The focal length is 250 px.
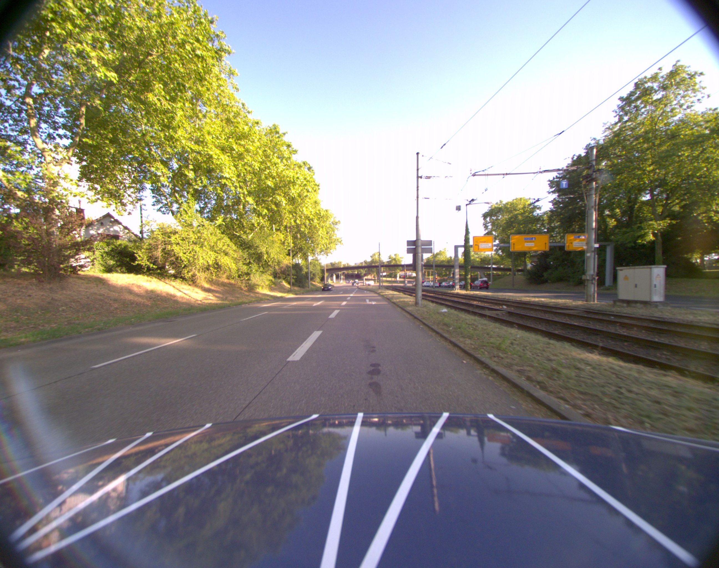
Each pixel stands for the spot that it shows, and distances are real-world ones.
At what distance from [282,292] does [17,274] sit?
23.0 m

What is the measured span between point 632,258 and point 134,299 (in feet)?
160

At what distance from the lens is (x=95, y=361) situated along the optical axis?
591cm

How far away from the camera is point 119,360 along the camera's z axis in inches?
235

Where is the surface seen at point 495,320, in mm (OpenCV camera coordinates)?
(5046, 1247, 9436)

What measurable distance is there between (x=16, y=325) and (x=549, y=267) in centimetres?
5829

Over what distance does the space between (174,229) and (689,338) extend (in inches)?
1030

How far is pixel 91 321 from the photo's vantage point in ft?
34.2

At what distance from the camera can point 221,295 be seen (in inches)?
853

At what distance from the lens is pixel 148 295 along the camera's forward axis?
15.9 meters

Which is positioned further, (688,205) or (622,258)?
(622,258)

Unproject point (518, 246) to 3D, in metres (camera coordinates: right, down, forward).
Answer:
(19.26, -4.87, 30.85)

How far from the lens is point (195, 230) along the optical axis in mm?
20023

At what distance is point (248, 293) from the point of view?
27.2 meters

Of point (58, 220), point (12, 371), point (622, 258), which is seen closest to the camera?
point (12, 371)

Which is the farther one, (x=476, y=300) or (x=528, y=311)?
(x=476, y=300)

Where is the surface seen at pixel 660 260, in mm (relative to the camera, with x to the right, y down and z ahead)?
(32915, -2875, 27704)

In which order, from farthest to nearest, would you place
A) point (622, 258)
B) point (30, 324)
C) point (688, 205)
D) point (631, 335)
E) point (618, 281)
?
point (622, 258), point (688, 205), point (618, 281), point (30, 324), point (631, 335)

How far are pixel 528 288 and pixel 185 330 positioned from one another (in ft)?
159

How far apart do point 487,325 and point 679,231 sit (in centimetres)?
4159

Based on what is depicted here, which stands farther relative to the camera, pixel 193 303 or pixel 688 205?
pixel 688 205

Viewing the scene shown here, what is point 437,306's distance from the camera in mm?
14338

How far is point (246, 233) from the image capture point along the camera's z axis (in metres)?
31.7
